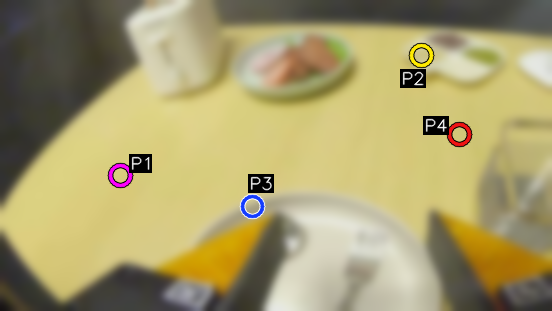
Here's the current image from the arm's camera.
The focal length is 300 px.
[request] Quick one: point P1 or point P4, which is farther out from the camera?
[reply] Point P1.
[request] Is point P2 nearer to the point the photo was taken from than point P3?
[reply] Nope.
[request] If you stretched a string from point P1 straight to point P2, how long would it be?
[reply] 21.6 inches.
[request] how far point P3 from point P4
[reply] 10.4 inches.
